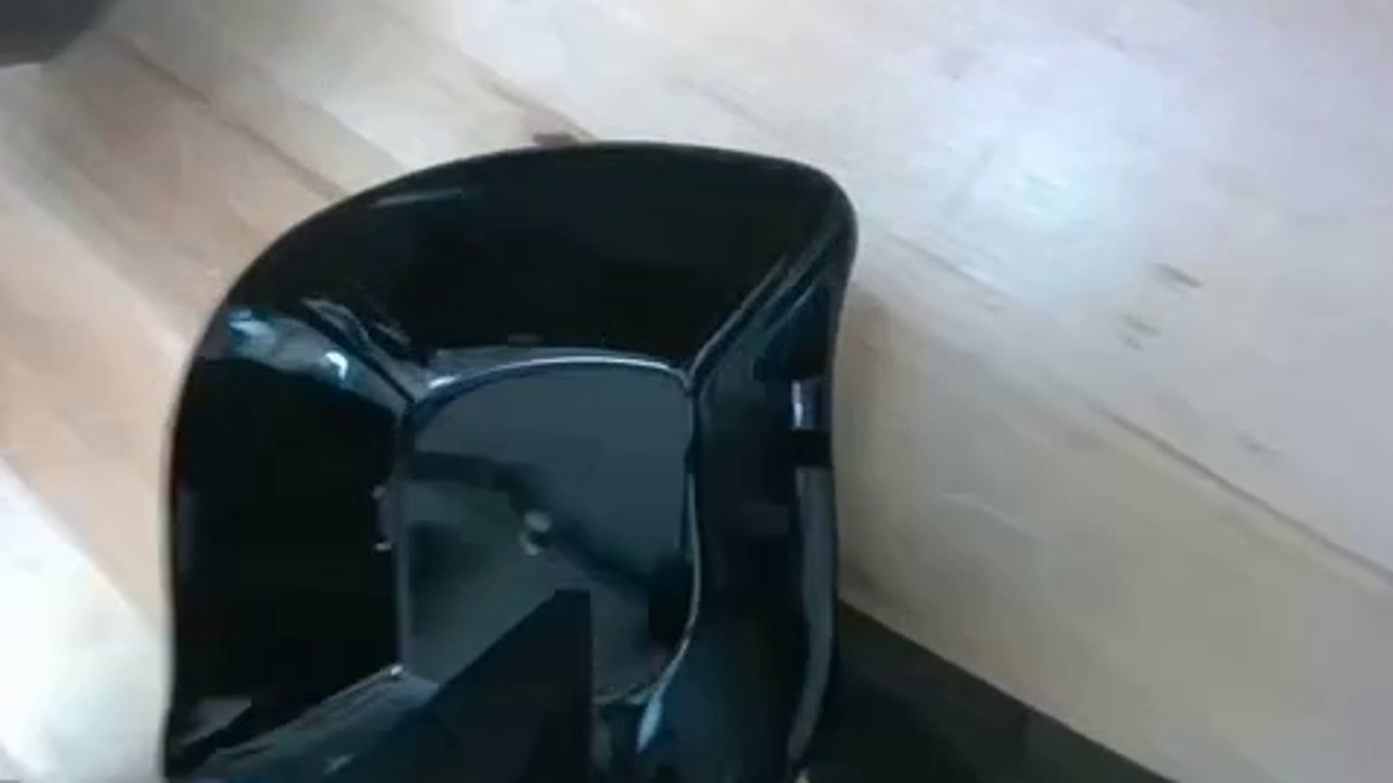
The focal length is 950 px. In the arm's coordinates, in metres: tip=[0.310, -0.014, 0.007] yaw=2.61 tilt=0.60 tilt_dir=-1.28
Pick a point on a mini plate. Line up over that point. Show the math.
Mini plate: at (515, 518)
Where the gripper would land: (692, 626)
Gap right in the picture ~ -0.013 m
Gap up in the picture ~ 0.013 m
Picture right, in the arm's axes = (cos(yaw), sin(yaw)) = (cos(2.61), sin(2.61)) = (-0.862, 0.507)
Picture up, in the arm's axes = (-sin(yaw), cos(yaw)) = (-0.507, -0.862)
Move = gap right * picture right + gap up * picture up = -0.013 * (-0.862, 0.507) + 0.013 * (-0.507, -0.862) = (0.005, -0.018) m
New position = tip + move = (0.310, -0.014) + (0.005, -0.018) = (0.315, -0.032) m
Length of the move = sqrt(0.005**2 + (-0.018)**2) = 0.019 m
Lined up before the move (within 0.02 m)? 0.019 < 0.02, so yes
